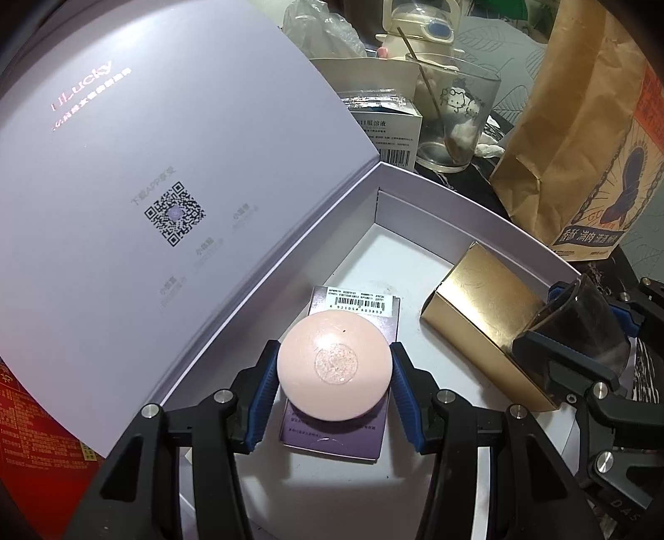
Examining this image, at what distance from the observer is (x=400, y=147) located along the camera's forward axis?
0.18 m

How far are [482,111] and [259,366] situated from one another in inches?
9.80

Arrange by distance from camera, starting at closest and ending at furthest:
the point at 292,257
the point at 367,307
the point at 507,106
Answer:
1. the point at 292,257
2. the point at 367,307
3. the point at 507,106

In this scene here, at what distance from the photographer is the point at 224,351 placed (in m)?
0.10

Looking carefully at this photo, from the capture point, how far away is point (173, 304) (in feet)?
0.28

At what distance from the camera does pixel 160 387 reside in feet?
0.26

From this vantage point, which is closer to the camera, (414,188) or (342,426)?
(342,426)

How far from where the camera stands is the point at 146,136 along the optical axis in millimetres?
72

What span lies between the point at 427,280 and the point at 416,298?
0.02 m

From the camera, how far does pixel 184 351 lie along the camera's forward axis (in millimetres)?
86

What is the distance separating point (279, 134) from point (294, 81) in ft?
0.12

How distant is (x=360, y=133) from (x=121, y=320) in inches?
5.97

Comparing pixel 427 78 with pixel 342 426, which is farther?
pixel 427 78

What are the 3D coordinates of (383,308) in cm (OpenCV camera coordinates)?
(2.8, 2.1, 13.8)

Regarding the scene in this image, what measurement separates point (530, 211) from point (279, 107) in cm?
19.5

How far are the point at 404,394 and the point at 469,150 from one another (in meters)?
0.23

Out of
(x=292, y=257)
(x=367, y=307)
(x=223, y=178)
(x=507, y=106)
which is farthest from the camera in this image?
(x=507, y=106)

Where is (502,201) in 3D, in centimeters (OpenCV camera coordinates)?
(15.6, -6.4, 19.1)

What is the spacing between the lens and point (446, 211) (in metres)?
0.14

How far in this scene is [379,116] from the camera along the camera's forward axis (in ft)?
0.54

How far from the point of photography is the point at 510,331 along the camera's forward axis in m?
0.10

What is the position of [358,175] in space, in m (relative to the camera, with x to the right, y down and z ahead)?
(0.015, -0.053, 0.136)

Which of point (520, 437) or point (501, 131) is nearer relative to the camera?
point (520, 437)
